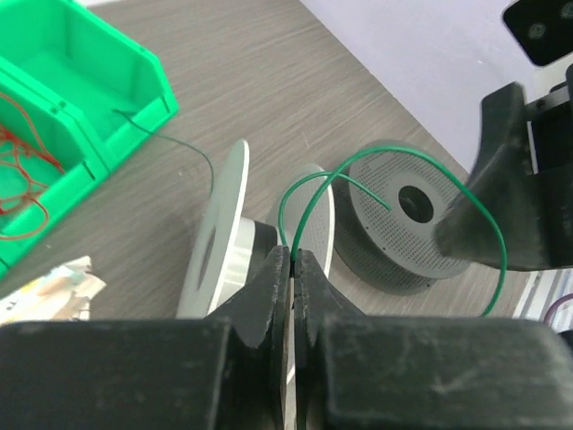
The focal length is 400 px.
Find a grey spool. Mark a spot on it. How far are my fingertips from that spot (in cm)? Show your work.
Where the fingertips would meet: at (289, 257), depth ≈ 14.9 cm
Grey spool: at (385, 244), depth ≈ 45.5 cm
Ahead = object depth - fingertip depth = 45.5 - 14.9 = 30.6 cm
Right of the fingertips ≈ 10.3 cm
Down from the fingertips ≈ 2.2 cm
Total distance = sqrt(ahead^2 + right^2 + down^2) = sqrt(30.6^2 + 10.3^2 + 2.2^2) = 32.4 cm
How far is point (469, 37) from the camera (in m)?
0.616
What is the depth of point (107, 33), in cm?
42.2
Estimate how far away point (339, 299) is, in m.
0.094
